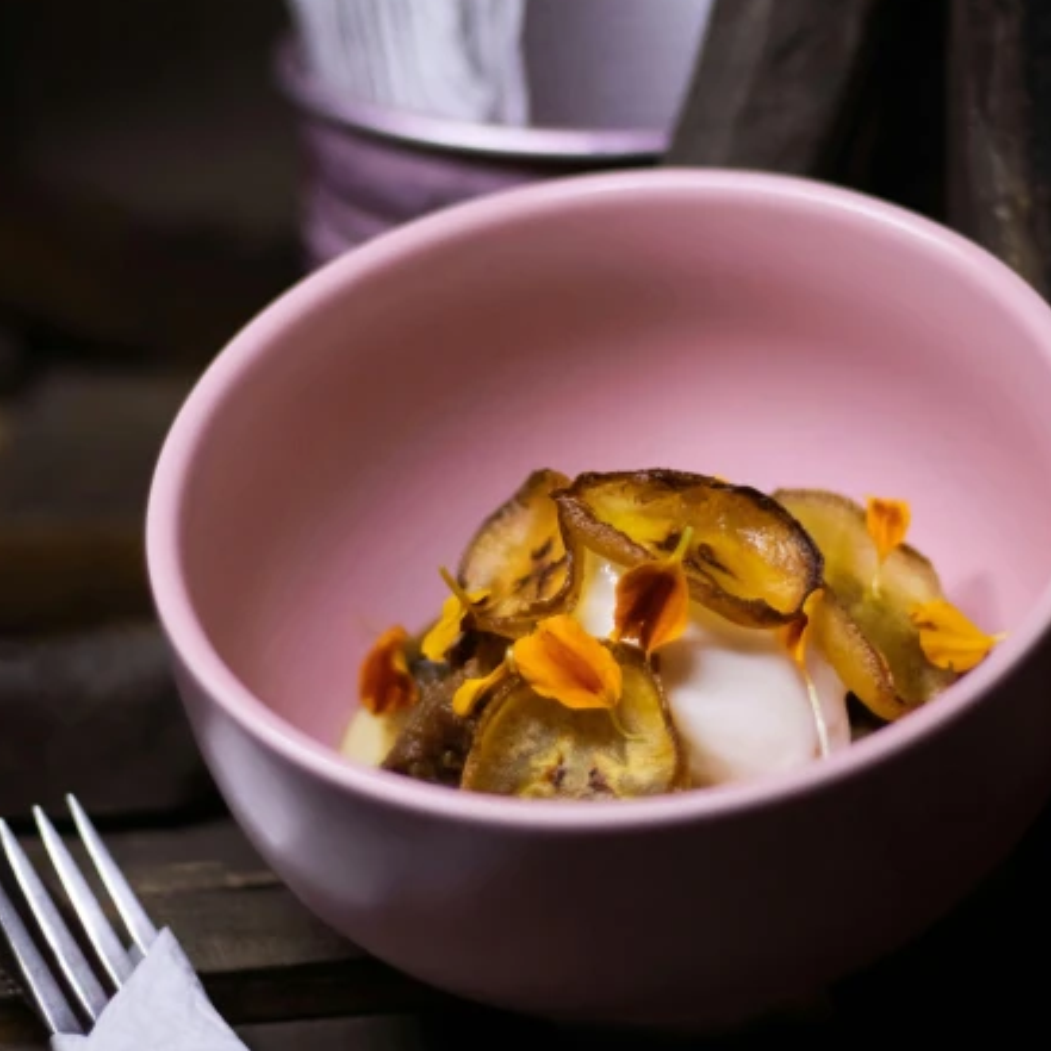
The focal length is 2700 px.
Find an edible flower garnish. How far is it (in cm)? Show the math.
Position in the image: (654, 601)
Edges: (632, 644), (689, 525)
Apparent span = √((689 - 632)² + (644 - 525)²) = 132 px
Physical span ≈ 2.0 cm
Distance = focal length × physical span / apparent span = 2700 × 2.0 / 132 = 40.9 cm
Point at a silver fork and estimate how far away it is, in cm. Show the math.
Position in the image: (67, 956)
Edges: (34, 809), (96, 1021)
Apparent span = √((96 - 34)² + (1021 - 809)²) = 221 px
Physical span ≈ 3.5 cm
Distance = focal length × physical span / apparent span = 2700 × 3.5 / 221 = 42.8 cm
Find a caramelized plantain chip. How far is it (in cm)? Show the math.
Position in the image: (718, 546)
Edges: (561, 489), (818, 585)
Apparent span = √((818 - 561)² + (585 - 489)²) = 274 px
Physical span ≈ 4.2 cm
Distance = focal length × physical span / apparent span = 2700 × 4.2 / 274 = 41.4 cm
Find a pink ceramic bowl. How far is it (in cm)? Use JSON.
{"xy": [635, 387], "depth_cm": 48.0}
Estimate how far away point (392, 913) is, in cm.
38.1
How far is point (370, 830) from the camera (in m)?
0.37
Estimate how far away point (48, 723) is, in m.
0.47
